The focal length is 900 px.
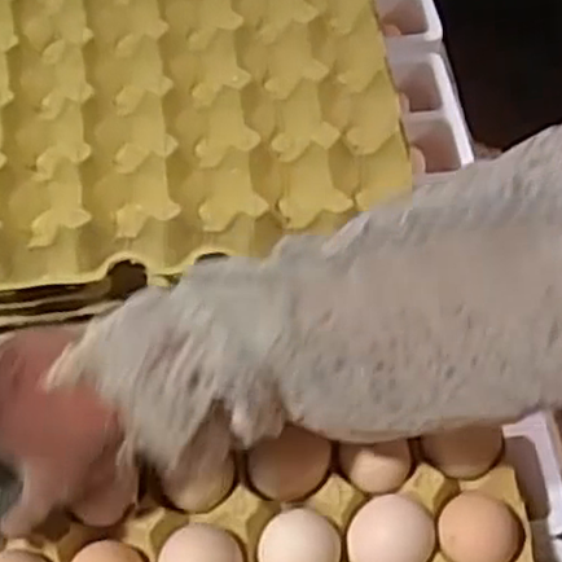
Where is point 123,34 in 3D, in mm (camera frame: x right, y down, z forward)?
(-113, -177, 643)

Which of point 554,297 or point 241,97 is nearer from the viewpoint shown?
point 554,297

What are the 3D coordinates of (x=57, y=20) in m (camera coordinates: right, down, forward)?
(-0.156, -0.183, 0.628)

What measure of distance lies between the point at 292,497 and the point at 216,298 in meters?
0.14

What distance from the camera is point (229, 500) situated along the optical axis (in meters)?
0.47

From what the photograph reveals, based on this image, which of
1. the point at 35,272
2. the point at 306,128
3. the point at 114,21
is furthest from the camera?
the point at 114,21

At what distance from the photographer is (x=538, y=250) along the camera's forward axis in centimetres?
34.5

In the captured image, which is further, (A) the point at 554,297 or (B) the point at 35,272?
(B) the point at 35,272

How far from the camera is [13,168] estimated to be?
540 millimetres

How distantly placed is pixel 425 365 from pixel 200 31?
0.33m

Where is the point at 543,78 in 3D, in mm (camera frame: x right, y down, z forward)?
(480, -371, 1629)

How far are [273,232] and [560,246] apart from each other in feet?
0.70

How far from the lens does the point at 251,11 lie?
2.062ft

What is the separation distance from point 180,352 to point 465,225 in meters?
0.13

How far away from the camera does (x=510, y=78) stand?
5.359 feet

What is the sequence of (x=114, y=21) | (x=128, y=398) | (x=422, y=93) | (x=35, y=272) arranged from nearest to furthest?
1. (x=128, y=398)
2. (x=35, y=272)
3. (x=114, y=21)
4. (x=422, y=93)

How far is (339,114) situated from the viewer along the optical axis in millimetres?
581

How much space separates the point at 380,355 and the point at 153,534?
0.17 metres

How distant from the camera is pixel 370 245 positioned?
0.38m

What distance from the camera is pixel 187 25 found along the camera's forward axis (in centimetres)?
62.8

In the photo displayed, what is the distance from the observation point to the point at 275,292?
0.40 m

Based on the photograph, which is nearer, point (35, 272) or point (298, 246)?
point (298, 246)
